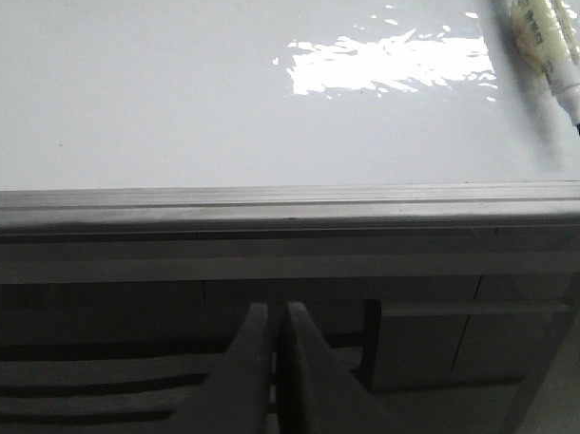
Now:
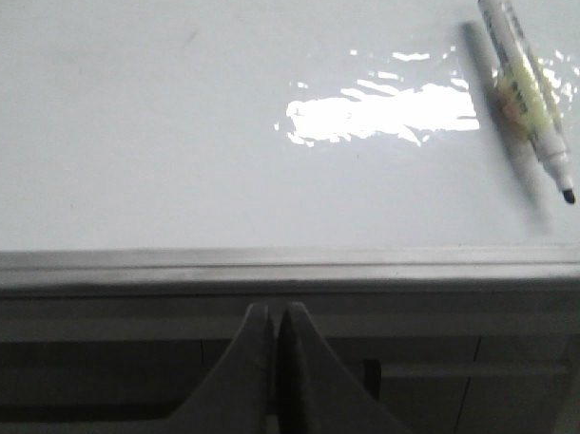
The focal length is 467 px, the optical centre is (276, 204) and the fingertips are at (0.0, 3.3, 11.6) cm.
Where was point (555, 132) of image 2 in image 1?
[572, 63]
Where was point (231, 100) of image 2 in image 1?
[226, 33]
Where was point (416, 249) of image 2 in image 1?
[421, 186]
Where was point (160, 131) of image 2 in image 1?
[151, 67]
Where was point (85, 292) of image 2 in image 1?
[78, 231]
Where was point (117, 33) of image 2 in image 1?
out of view
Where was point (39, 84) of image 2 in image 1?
[21, 18]
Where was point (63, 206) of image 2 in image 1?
[51, 145]
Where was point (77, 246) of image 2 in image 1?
[68, 185]
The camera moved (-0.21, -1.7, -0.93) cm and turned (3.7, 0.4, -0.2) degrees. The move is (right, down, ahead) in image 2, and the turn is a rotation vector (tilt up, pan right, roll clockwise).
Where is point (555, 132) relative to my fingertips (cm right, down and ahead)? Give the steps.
In image 1: (572, 63)
Lens distortion: small
With the camera's turn undone = (572, 63) rotated by (-3.7, -0.4, 0.2) degrees = (563, 97)
Shift in y = 97 - 132 = -35 px
Pixels from centre = 97 - 204 = -107 px
Depth = (focal length × move down - pixels from centre × move ahead) / shift = (467 × (-1.7) - (-107) × (-0.93)) / (-35) = (-793.9 - 99.51) / (-35) = -893.41 / (-35) = 25.5 cm
Right of the camera ≈ 15.0 cm
Down from the camera ≈ -3.9 cm
From the fingertips = (right, down, depth) - fingertips = (15.0, -3.9, 25.5) - (0.0, 3.3, 11.6) = (15.0, -7.2, 13.9) cm
Between the fingers? no
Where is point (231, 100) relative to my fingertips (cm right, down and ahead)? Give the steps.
In image 1: (226, 33)
Lens distortion: small
With the camera's turn undone = (226, 33) rotated by (-3.7, -0.4, 0.2) degrees = (224, 66)
Shift in y = 66 - 100 = -34 px
Pixels from centre = 66 - 204 = -138 px
Depth = (focal length × move down - pixels from centre × move ahead) / shift = (467 × (-1.7) - (-138) × (-0.93)) / (-34) = (-793.9 - 128.34) / (-34) = -922.24 / (-34) = 27.1 cm
Right of the camera = (x - centre x) × depth / focal length = (231 - 276) × 27.1 / 467 = -2.6 cm
Down from the camera = (y - centre y) × depth / focal length = (100 - 204) × 27.1 / 467 = -6.0 cm
From the fingertips = (right, down, depth) - fingertips = (-2.6, -6.0, 27.1) - (0.0, 3.3, 11.6) = (-2.6, -9.3, 15.5) cm
Between the fingers? no
